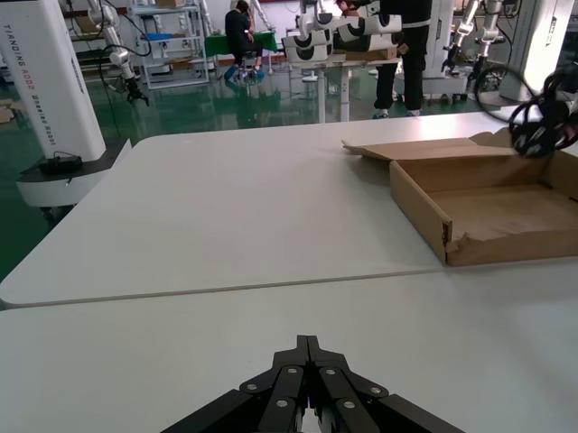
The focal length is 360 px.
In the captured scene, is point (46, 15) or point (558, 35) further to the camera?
point (558, 35)

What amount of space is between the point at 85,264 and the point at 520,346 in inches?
18.06

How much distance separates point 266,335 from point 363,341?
0.085m

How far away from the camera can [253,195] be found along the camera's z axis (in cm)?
56.2

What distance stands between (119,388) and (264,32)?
203.30 inches

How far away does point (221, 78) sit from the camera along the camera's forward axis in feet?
16.857

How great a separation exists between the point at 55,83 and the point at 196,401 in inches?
79.05

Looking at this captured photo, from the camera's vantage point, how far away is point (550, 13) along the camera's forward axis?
3.044 m

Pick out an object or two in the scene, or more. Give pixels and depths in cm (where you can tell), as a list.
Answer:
- cord [541, 126]
- empty box [488, 207]: 48.0 cm

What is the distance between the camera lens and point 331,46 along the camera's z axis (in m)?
1.941

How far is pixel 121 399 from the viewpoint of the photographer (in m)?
0.268

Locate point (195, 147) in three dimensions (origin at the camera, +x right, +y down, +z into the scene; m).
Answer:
(-0.202, -0.150, 0.788)

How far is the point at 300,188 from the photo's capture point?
57.2cm

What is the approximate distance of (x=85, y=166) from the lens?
1935 millimetres

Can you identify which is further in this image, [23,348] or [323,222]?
[323,222]

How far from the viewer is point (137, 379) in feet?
0.926

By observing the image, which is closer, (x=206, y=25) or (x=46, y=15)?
(x=46, y=15)

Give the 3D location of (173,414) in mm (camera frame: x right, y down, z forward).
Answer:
(-82, 146, 256)
